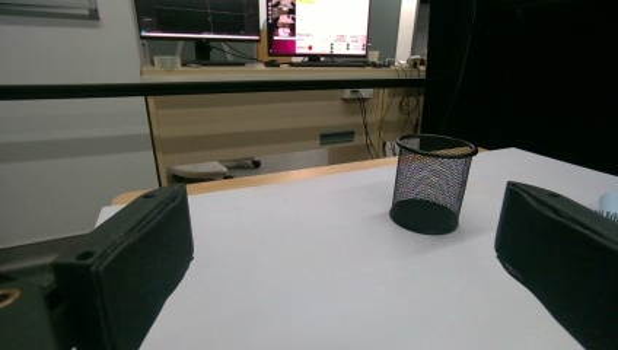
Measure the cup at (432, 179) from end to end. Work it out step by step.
Real size: about 12.4 cm
Opposite edges: (425, 232), (438, 135)
Apparent size = sqrt((438 - 425)^2 + (232 - 135)^2) = 98 px
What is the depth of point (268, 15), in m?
1.685
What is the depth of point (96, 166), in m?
1.276
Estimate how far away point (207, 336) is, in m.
0.226
